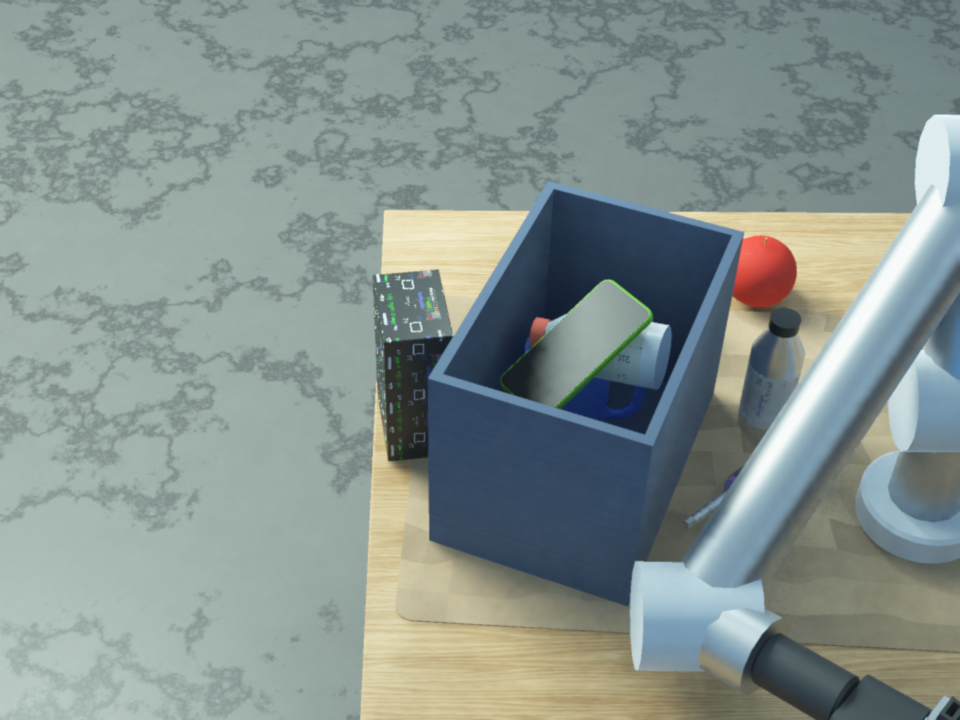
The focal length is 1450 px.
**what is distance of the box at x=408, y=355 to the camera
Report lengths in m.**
Approx. 1.36m

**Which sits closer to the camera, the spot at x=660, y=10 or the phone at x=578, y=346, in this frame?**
The phone at x=578, y=346

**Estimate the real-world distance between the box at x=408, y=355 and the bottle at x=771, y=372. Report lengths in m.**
Approx. 0.36m

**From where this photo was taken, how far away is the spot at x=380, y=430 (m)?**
Approx. 1.50m

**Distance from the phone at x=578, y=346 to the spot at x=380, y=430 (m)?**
Approx. 0.26m

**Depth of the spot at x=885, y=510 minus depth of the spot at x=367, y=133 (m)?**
Approx. -1.65m

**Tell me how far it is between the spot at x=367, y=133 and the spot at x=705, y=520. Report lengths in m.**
Approx. 1.79m

